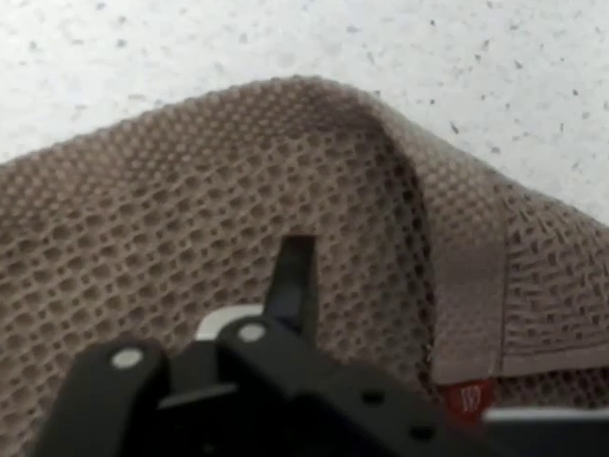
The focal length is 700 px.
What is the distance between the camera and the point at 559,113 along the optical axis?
0.639 ft

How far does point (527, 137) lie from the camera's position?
19.4 centimetres

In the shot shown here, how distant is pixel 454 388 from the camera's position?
18.2cm

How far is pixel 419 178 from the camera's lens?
15.1cm

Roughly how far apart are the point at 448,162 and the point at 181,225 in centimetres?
6.8

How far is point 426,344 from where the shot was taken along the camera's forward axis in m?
0.192

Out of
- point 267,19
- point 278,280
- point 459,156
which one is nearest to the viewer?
point 278,280

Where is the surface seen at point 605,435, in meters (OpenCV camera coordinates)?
(0.039, 0.026, 0.089)

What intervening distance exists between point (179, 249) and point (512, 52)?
105 millimetres

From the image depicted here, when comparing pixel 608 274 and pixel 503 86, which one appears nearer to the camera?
pixel 608 274

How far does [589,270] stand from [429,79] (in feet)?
0.214

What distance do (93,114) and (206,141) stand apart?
0.090 ft

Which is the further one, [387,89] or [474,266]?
[387,89]

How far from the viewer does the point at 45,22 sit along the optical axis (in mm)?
170

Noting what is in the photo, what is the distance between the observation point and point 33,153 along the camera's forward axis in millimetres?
171

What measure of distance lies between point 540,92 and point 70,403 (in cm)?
14.8

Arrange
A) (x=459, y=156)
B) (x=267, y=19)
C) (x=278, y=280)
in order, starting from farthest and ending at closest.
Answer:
1. (x=267, y=19)
2. (x=459, y=156)
3. (x=278, y=280)

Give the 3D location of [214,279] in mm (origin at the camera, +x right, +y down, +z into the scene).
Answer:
(-22, 13, 182)

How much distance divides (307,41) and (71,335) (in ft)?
0.304

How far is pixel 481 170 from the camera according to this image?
158mm

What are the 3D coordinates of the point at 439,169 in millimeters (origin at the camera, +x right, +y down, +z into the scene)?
(30, -13, 152)

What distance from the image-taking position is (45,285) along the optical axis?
174 millimetres

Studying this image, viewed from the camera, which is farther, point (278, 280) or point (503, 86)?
point (503, 86)
